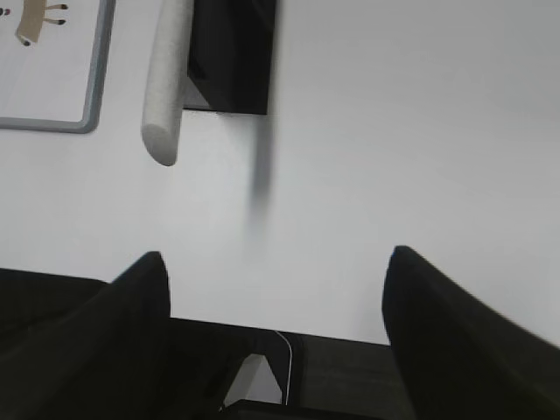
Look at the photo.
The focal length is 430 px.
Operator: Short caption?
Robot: White tabletop seen between dark gripper fingers
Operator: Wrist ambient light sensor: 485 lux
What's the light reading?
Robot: The wrist ambient light sensor reads 485 lux.
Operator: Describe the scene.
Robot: A mostly empty white table fills the view, with a long white rounded object and a black object near the top left. In the top-left corner is part of a white, grey-edged board with a brown marking on it. Two dark, blurry gripper fingers reach in from the bottom, and the area beyond the table's edge is dark.
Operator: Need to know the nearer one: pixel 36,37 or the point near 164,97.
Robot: The point near 164,97.
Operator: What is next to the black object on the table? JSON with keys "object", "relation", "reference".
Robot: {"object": "long white rounded object", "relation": "next to", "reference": "black object"}
